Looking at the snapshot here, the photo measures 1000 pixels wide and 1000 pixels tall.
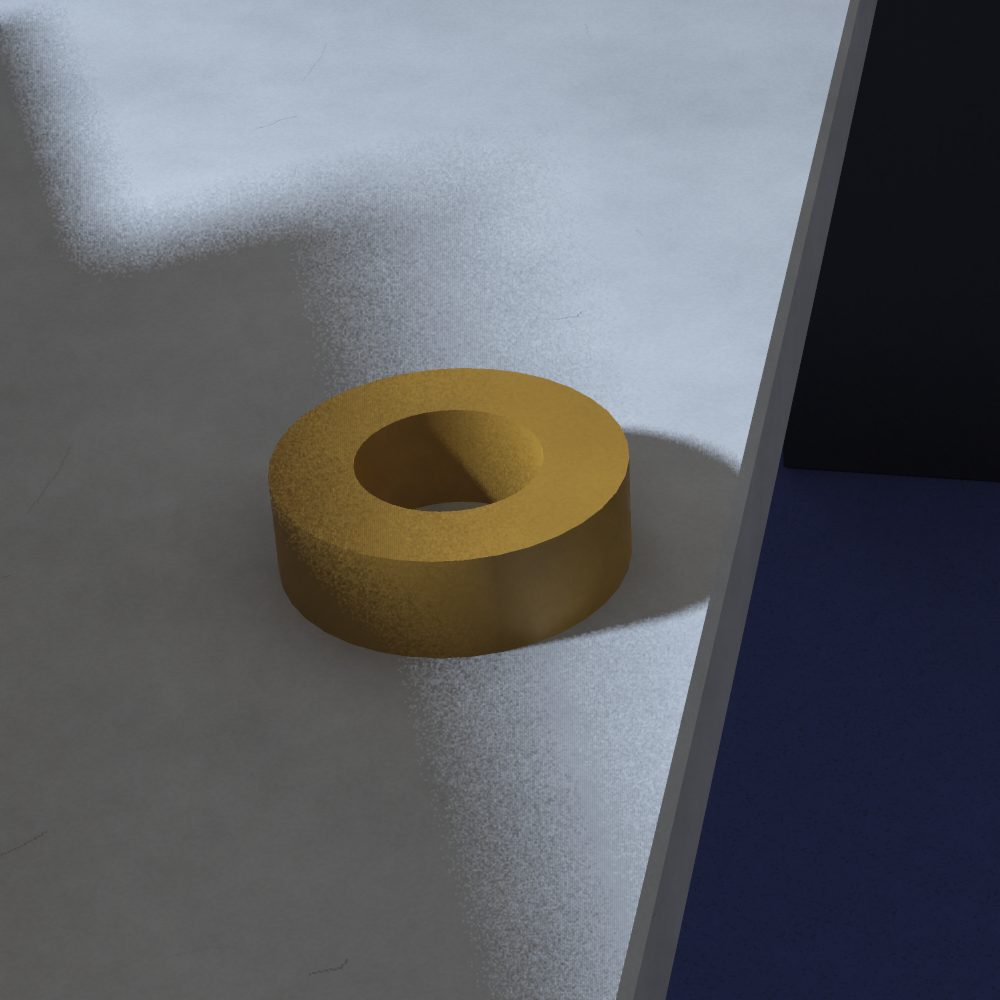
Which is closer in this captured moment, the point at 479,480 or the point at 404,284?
the point at 479,480

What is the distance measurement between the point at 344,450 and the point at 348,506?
0.02 metres

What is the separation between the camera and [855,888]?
59.61 inches

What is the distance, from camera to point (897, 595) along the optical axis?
1757 mm

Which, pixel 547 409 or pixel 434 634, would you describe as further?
pixel 547 409

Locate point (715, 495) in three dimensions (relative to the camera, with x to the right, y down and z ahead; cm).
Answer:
(3.8, -0.1, 45.8)

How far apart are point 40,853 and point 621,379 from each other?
0.524 feet

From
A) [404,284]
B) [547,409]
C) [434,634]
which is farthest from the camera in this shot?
[404,284]

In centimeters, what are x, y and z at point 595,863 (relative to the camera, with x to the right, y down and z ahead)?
(1.4, 5.3, 37.8)

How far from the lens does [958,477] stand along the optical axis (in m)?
1.87

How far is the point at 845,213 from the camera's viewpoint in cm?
177.0

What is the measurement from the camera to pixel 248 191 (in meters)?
0.57

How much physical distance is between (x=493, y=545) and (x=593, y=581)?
0.02m

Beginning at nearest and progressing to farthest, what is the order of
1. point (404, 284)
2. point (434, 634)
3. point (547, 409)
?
point (434, 634), point (547, 409), point (404, 284)

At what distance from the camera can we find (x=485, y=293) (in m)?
0.52

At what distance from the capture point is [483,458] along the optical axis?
45.4 cm

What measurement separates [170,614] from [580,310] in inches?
4.79

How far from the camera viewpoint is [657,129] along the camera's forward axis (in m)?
0.58

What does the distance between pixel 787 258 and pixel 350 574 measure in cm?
15.2

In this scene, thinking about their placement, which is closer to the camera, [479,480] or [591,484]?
[591,484]

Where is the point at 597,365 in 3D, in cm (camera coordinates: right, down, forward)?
(1.9, -2.6, 49.8)

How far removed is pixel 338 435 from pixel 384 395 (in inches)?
0.58

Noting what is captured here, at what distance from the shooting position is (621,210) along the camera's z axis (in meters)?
0.55
